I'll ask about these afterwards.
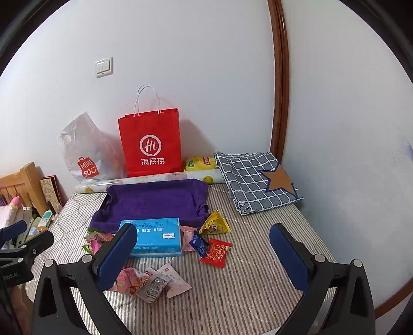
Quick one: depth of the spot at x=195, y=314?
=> Around 0.219 m
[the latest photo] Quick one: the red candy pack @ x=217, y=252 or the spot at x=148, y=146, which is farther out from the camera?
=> The spot at x=148, y=146
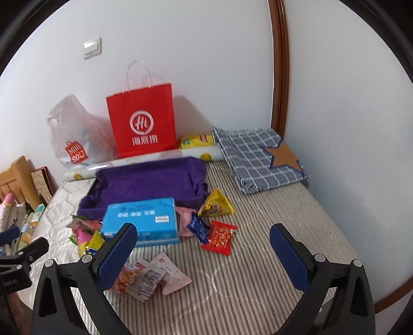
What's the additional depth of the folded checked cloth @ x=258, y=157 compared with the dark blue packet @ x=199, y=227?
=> Around 0.228 m
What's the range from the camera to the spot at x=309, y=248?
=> Around 0.262 m
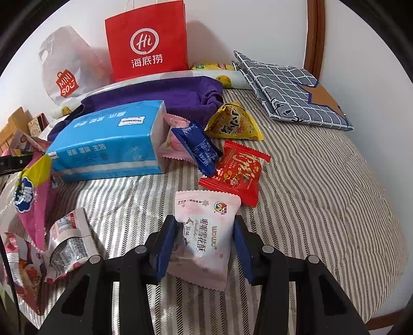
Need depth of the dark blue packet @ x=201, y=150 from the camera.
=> Around 0.137 m
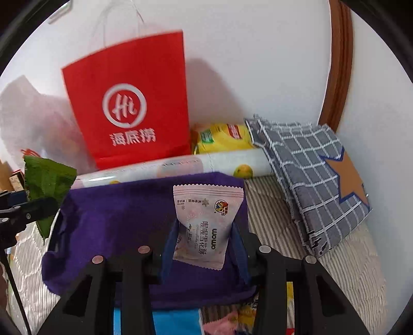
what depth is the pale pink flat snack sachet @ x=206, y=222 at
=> Around 0.110 m
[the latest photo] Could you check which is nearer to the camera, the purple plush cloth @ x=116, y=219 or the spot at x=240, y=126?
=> The purple plush cloth @ x=116, y=219
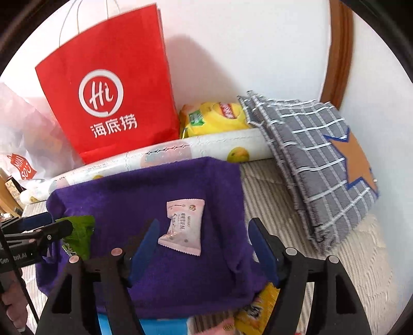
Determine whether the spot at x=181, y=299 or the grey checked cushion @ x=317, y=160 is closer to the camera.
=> The spot at x=181, y=299
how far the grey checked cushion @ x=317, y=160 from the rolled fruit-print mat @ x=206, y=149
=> Around 0.199 m
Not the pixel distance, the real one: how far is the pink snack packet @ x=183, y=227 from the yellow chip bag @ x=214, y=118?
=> Around 0.212 m
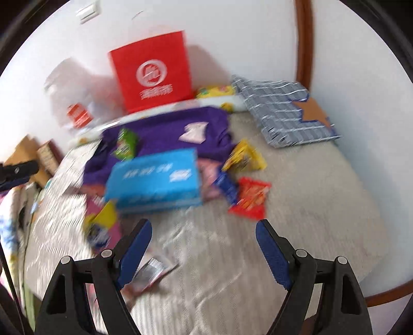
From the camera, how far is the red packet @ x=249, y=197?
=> Around 0.236 m
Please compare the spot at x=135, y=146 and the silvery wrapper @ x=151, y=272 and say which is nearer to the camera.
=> The silvery wrapper @ x=151, y=272
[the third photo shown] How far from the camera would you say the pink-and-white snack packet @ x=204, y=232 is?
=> Around 0.108 m
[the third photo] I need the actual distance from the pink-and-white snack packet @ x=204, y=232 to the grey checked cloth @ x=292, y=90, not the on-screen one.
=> Around 0.385 m
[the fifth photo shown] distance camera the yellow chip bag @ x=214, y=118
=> Around 0.296 m
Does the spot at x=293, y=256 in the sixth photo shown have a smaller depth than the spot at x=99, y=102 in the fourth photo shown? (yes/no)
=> Yes
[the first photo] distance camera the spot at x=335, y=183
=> Around 0.397 m
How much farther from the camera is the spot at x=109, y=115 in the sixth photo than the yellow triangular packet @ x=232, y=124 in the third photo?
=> 0.256 m
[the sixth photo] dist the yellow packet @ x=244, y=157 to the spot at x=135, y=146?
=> Around 0.259 m
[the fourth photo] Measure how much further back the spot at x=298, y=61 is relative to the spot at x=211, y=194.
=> Around 0.176 m
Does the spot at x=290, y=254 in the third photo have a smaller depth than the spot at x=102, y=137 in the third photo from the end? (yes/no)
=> Yes
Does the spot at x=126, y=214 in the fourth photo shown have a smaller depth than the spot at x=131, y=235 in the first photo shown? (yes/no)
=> No
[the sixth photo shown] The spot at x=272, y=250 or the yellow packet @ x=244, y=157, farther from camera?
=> The yellow packet @ x=244, y=157
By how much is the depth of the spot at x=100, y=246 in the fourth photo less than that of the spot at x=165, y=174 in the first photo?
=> 0.375 m
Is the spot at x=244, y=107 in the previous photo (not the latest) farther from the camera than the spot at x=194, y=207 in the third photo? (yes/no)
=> Yes
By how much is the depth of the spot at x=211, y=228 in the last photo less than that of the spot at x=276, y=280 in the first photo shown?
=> 0.042 m
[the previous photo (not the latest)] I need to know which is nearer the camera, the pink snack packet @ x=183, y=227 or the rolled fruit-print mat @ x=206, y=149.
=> The pink snack packet
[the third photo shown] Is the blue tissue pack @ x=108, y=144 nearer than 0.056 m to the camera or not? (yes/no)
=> No
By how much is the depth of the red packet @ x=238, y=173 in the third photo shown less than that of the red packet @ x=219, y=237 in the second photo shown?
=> 0.144 m
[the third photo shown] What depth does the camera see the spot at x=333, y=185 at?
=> Around 0.153 m
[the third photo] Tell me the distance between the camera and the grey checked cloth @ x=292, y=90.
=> Around 0.300 m
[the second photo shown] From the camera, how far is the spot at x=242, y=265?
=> Around 0.252 m
